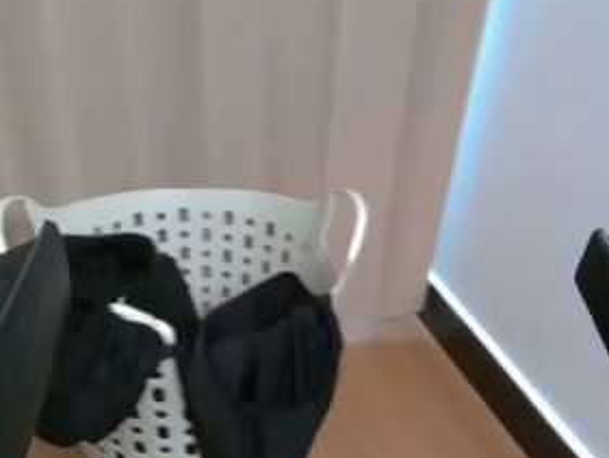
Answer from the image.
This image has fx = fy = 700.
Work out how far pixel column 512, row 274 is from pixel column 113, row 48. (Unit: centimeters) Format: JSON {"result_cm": 66.2}
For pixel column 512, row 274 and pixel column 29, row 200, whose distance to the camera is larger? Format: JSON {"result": "pixel column 512, row 274"}
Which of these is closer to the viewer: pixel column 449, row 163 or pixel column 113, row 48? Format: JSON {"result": "pixel column 113, row 48"}
